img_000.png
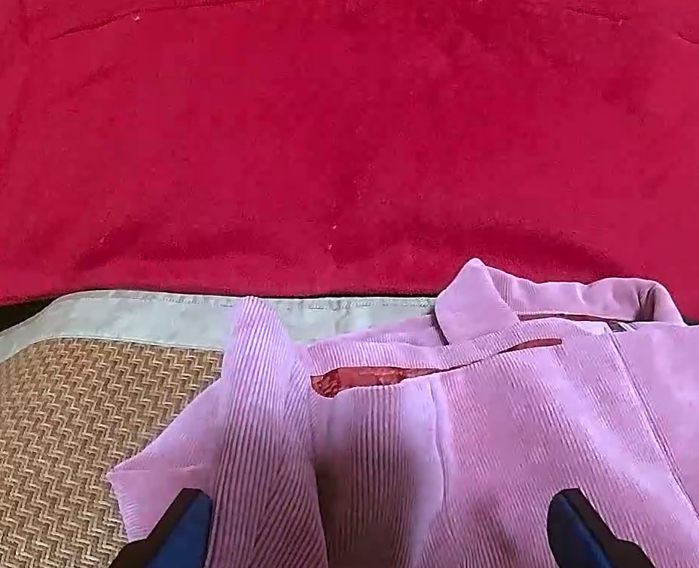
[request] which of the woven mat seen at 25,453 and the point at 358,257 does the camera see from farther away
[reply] The point at 358,257.
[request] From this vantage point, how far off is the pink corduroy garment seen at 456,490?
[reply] 0.141 m.
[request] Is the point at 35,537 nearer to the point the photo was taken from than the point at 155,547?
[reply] No.
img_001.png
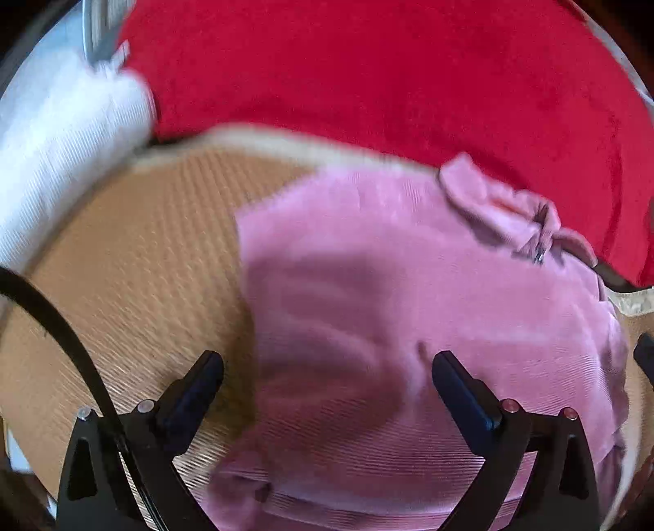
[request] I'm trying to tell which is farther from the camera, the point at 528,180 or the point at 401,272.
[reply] The point at 528,180.
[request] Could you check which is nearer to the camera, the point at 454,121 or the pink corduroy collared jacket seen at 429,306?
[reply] The pink corduroy collared jacket seen at 429,306.
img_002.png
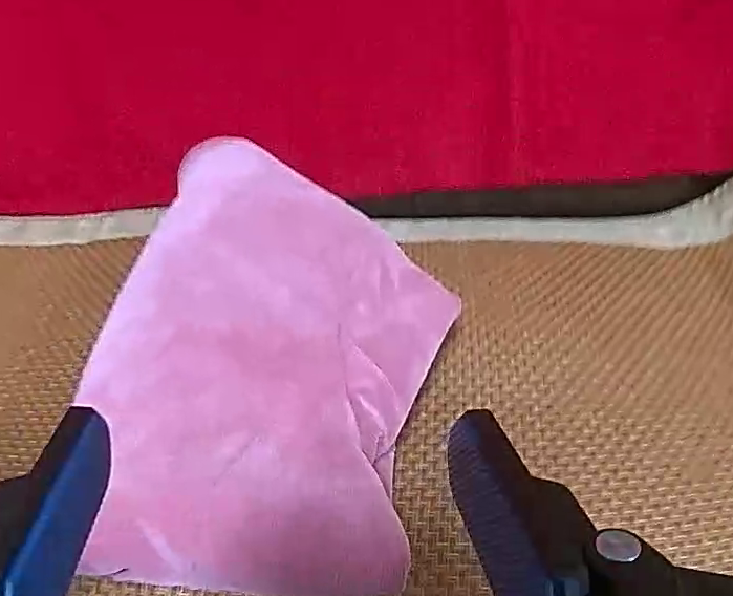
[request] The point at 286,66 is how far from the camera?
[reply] 0.624 m.
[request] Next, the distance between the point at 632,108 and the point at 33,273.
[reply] 0.611 m.
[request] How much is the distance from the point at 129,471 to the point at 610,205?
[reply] 0.522 m.
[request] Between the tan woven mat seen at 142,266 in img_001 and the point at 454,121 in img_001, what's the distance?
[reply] 0.366 m.
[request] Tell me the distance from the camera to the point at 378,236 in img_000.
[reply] 0.327 m.
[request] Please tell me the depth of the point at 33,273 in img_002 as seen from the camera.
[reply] 0.558 m.
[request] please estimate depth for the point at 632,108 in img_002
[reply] 0.596 m.
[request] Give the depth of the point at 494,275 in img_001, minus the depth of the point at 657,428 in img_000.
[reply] 0.037 m.
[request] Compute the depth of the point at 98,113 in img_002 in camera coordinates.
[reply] 0.649 m.
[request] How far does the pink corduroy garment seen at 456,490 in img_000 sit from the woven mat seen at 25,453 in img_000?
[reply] 0.225 m.
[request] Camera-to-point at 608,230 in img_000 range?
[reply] 0.312 m.
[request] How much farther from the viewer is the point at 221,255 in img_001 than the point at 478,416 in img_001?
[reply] 0.121 m.
